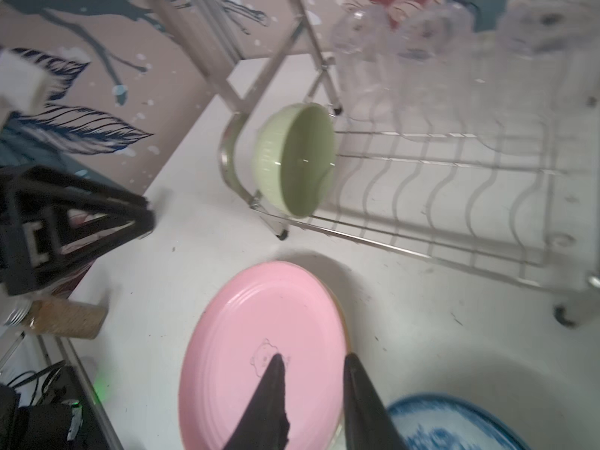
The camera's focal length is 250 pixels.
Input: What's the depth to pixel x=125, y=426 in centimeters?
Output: 35.5 cm
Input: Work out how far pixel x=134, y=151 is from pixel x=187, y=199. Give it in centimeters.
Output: 23.9 cm
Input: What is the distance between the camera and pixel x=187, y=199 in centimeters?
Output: 52.3 cm
